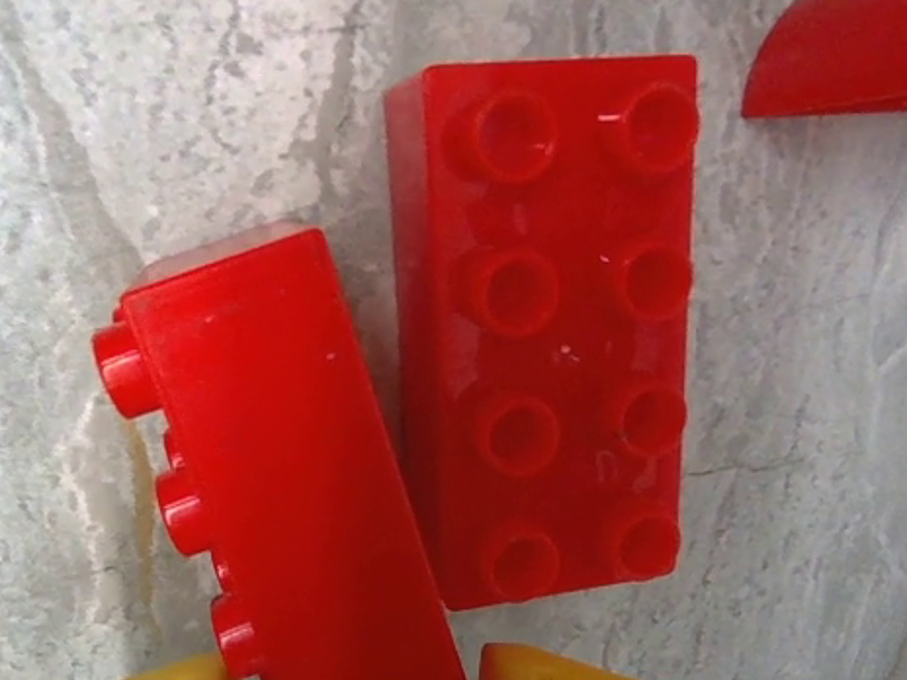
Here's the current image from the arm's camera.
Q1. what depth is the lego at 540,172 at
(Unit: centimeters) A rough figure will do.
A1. about 8 centimeters

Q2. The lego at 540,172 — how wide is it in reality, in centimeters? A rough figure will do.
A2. about 3 centimeters

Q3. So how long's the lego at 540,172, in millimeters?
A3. about 60 millimeters

